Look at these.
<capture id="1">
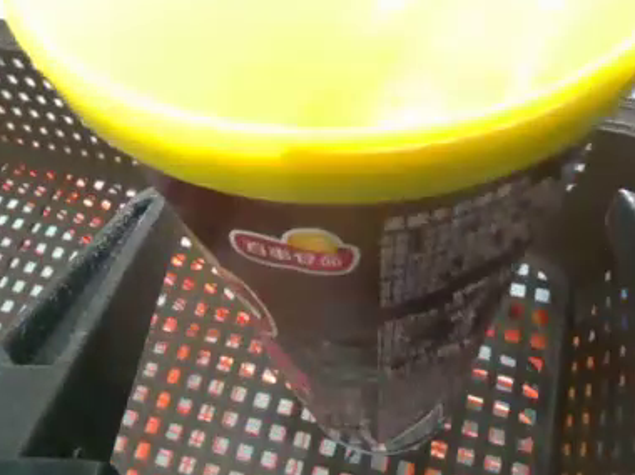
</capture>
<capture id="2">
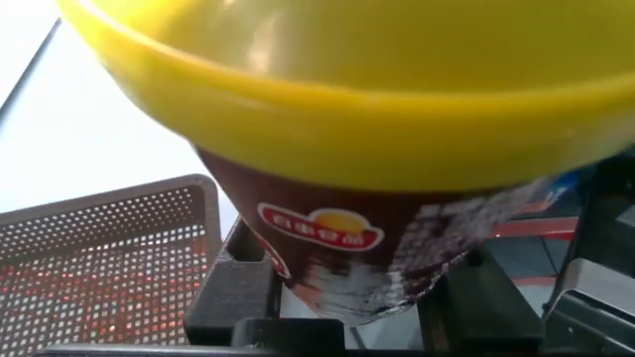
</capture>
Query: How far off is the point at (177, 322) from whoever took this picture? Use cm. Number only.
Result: 41.5
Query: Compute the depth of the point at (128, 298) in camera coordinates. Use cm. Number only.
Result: 42.9
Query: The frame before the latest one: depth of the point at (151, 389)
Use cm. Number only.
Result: 25.7
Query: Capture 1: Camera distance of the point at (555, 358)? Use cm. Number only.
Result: 23.6
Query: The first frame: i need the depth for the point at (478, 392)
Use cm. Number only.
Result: 23.4
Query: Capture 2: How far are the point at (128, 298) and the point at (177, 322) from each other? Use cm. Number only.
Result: 7.7
